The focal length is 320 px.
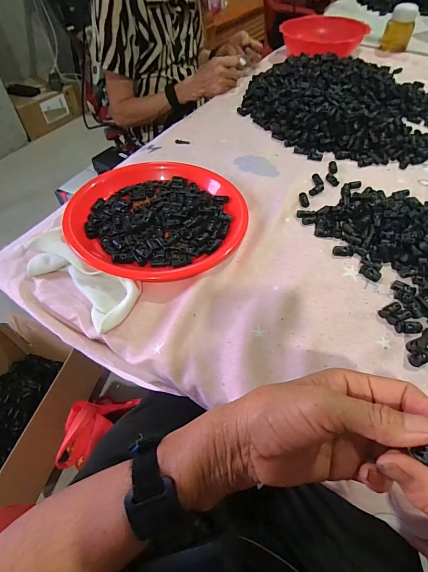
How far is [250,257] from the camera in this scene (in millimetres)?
439

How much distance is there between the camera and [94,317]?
1.233ft

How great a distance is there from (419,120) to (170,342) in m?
0.703

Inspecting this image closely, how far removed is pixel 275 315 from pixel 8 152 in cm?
157.2

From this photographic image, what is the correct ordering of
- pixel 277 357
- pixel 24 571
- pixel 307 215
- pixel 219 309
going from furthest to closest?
pixel 307 215 > pixel 219 309 > pixel 277 357 > pixel 24 571

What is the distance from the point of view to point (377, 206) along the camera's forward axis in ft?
1.521

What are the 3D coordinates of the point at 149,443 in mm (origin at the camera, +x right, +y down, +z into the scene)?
(-47, 115, 231)

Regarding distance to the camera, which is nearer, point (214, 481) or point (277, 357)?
point (214, 481)

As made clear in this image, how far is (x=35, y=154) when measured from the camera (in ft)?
4.782

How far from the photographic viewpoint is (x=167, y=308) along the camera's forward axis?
39.4 centimetres

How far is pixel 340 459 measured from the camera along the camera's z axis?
0.731 feet

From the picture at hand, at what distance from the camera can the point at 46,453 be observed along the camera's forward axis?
0.630 m

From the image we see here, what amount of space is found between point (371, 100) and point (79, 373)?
862 mm

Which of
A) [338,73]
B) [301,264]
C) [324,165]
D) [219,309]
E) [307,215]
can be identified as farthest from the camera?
[338,73]

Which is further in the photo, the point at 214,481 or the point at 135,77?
the point at 135,77

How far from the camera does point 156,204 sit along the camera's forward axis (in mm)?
487

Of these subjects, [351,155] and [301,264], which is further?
[351,155]

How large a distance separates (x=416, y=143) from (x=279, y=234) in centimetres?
35.3

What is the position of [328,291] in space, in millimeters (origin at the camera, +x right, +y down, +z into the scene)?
(147, 8, 407)

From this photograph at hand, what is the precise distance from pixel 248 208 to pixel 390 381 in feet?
1.087

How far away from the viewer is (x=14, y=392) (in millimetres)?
757

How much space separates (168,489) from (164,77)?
947 mm

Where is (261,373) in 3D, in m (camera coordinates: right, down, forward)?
(0.051, 0.093, 0.336)
